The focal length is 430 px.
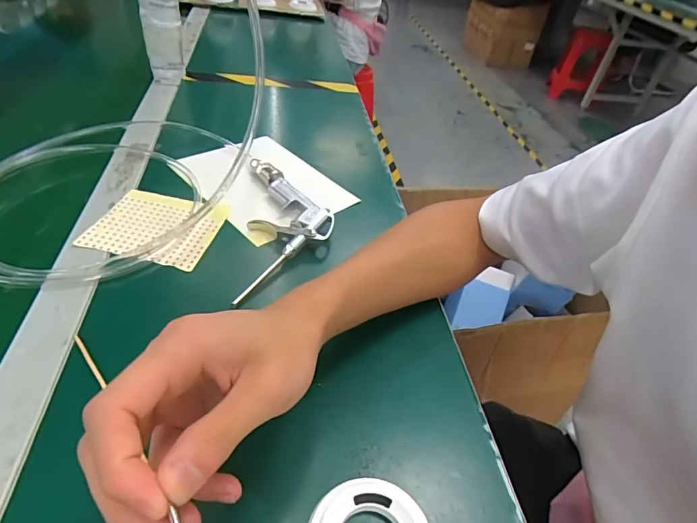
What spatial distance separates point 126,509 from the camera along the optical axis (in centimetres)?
16.1

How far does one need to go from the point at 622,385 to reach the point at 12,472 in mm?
416

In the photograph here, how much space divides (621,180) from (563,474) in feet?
1.080

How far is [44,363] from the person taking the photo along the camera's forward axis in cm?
30.8

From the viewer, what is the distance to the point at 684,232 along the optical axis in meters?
0.266

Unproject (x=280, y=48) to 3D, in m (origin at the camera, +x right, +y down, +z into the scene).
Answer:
(-0.196, -0.608, 1.236)

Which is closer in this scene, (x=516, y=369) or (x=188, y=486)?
(x=188, y=486)

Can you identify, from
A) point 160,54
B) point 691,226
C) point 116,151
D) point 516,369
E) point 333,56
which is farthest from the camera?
point 333,56

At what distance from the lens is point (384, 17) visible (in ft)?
6.048

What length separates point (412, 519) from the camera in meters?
0.251

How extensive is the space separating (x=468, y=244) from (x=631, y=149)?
0.455 ft

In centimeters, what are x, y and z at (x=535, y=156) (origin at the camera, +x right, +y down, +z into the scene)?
(114.6, -64.2, 264.9)

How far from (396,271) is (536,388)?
0.696 m

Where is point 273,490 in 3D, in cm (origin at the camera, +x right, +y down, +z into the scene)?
(-4.6, 14.0, 26.4)

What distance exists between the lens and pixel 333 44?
53.34 inches

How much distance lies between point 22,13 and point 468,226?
4.603 feet

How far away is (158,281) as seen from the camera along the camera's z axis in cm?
38.6

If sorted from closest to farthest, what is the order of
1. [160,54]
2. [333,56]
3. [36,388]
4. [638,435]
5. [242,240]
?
[36,388], [638,435], [242,240], [160,54], [333,56]

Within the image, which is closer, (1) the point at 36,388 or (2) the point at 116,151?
(1) the point at 36,388

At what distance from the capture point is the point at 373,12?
1.667 meters

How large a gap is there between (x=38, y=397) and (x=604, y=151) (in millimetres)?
442

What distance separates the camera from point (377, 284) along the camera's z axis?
0.320 meters

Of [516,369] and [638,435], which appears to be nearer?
[638,435]
